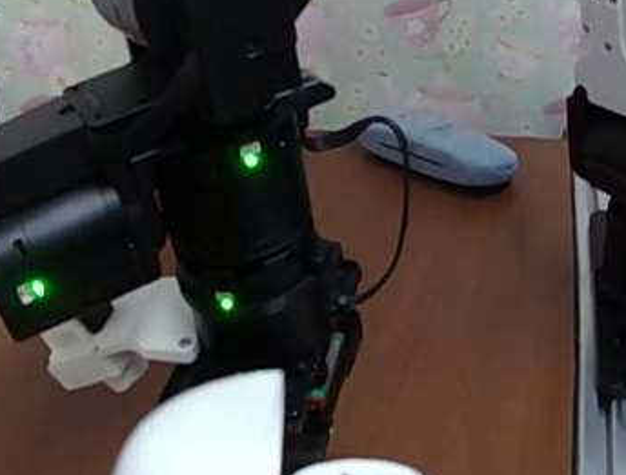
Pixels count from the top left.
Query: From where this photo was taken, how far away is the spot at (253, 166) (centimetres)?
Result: Around 25.7 cm
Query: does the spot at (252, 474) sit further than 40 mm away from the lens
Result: Yep
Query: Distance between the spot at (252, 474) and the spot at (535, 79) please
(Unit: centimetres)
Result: Around 72.0 cm
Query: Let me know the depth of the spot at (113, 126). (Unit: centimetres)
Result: Around 23.3 cm
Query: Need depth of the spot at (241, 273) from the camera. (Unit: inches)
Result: Around 11.0 in
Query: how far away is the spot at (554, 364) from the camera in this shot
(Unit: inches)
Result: Around 16.8 in
